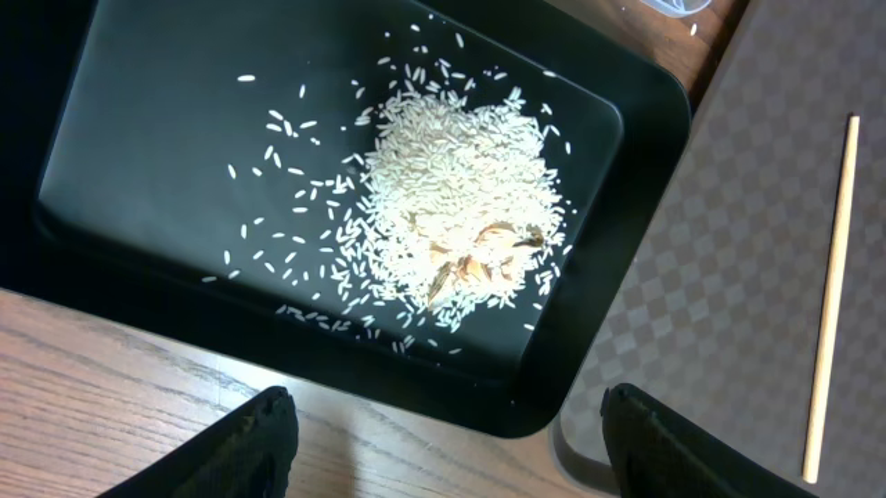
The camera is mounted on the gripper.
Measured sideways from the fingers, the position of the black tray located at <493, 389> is 1.1 in to the right.
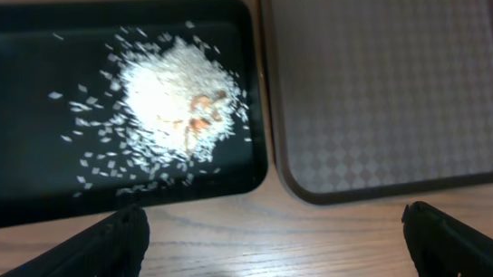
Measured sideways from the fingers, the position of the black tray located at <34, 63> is 9.1 in to the left.
